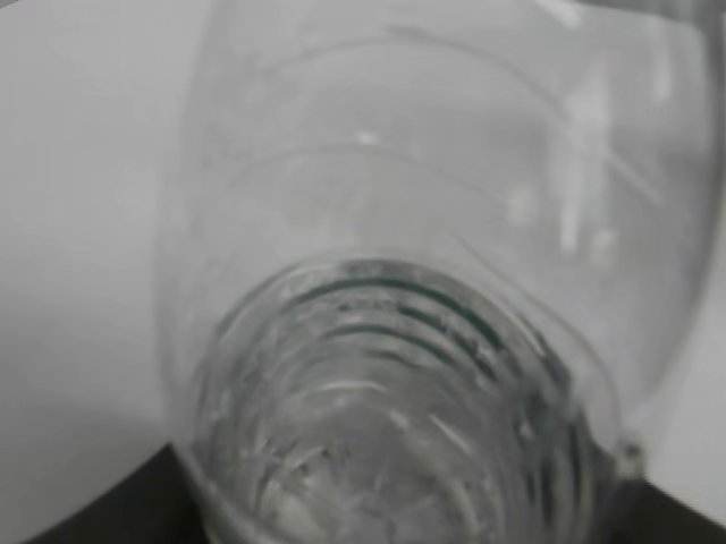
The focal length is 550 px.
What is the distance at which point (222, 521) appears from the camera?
73 millimetres

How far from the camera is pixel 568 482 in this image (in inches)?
3.09

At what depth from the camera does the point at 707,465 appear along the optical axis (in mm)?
159

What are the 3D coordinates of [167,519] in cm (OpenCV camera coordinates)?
(-2.5, 3.3, 7.0)

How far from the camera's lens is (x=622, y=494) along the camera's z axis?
76mm

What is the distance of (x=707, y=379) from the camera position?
0.594 feet

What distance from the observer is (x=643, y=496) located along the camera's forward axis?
0.242ft

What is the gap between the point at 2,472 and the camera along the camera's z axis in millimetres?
127

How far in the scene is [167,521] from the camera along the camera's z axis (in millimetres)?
70

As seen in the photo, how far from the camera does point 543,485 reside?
78 millimetres
